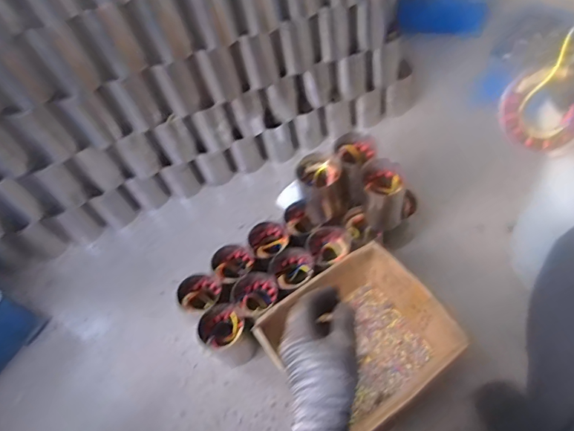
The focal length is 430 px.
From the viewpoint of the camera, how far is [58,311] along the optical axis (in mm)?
1068

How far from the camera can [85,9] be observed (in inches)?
31.25

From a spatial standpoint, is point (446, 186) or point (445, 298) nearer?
point (445, 298)

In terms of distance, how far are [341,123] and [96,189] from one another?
2.120ft

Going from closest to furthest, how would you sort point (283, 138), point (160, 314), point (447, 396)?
point (447, 396), point (160, 314), point (283, 138)

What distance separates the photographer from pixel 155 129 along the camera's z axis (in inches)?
40.21

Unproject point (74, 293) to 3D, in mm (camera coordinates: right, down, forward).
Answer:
(-500, 191, 1092)

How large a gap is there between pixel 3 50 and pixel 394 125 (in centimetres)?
87.5

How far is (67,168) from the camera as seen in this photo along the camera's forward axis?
3.310 feet

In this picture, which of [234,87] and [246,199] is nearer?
[234,87]

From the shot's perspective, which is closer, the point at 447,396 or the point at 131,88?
the point at 447,396

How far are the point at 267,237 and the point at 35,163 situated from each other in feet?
1.614

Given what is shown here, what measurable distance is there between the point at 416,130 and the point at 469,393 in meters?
0.740

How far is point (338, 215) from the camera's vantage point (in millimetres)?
954

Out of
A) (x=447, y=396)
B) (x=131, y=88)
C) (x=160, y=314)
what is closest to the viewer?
(x=447, y=396)

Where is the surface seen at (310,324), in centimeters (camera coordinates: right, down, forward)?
(2.6, 11.6, 44.7)

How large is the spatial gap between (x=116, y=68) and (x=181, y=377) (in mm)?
633

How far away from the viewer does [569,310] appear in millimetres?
514

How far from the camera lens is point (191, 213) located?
1.218 metres

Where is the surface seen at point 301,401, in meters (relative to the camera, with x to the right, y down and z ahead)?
(0.015, 0.186, 0.416)

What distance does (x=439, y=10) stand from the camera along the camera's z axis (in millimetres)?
1343

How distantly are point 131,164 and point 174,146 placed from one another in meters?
0.104

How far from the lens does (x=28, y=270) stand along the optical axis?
3.719ft
